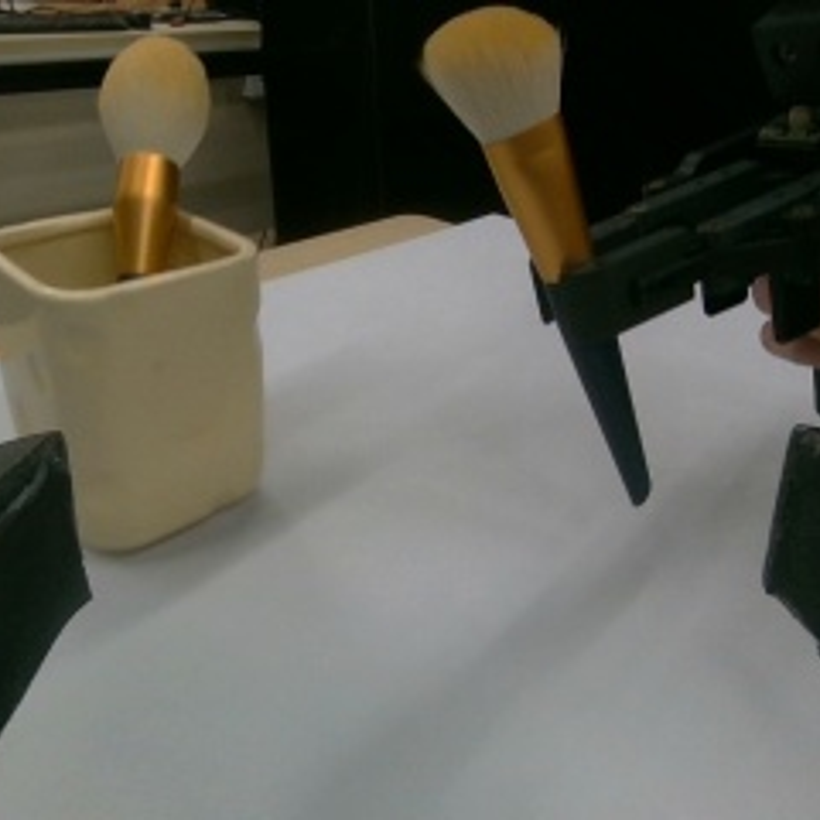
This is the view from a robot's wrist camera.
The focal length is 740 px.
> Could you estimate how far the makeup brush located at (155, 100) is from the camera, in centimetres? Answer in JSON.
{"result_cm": 27.2}
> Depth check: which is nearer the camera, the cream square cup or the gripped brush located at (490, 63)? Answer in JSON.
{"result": "gripped brush"}
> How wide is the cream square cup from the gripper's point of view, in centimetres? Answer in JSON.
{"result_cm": 9.4}
